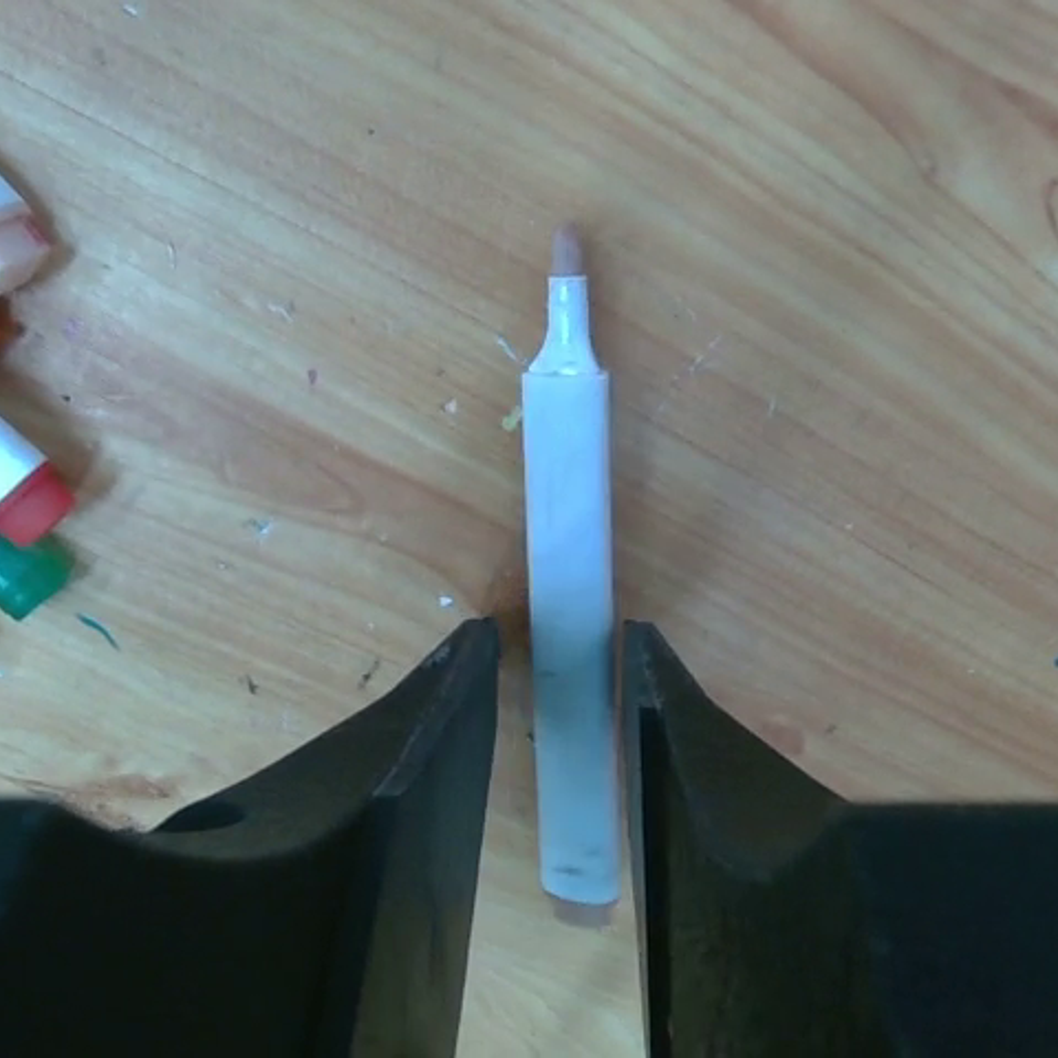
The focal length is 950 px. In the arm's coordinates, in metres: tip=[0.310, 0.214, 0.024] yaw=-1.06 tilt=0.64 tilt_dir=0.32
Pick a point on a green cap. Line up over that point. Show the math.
Green cap: pixel (16, 574)
Where the gripper would land: (557, 648)
Gap right in the image ≈ -0.076 m
Gap up in the image ≈ 0.015 m
Image right, in the arm's axes = (cos(yaw), sin(yaw)) = (cos(-1.06), sin(-1.06)) = (0.489, -0.872)
Image up, in the arm's axes = (-sin(yaw), cos(yaw)) = (0.872, 0.489)
Move = gap right × image right + gap up × image up = -0.076 × (0.489, -0.872) + 0.015 × (0.872, 0.489) = (-0.024, 0.074) m
New position = tip + move = (0.310, 0.214) + (-0.024, 0.074) = (0.286, 0.288) m
Length of the move = √((-0.024)² + 0.074²) = 0.078 m
Already lined up (within 0.02 m)? 0.078 ≥ 0.02, so no
